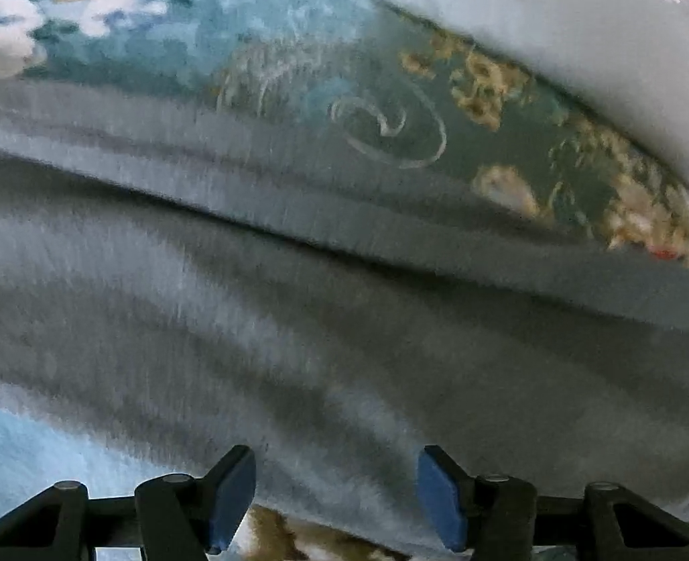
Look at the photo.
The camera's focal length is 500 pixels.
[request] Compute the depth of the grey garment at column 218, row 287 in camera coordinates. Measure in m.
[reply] 0.20 m or so.
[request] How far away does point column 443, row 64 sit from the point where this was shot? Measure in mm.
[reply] It's roughly 358 mm from the lens.
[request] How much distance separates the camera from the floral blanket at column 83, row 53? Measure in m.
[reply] Close to 0.25 m.
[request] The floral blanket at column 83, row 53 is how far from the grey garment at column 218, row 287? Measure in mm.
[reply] My estimate is 186 mm.
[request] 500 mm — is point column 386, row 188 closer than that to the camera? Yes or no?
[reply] Yes
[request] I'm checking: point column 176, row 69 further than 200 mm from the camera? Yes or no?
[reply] Yes
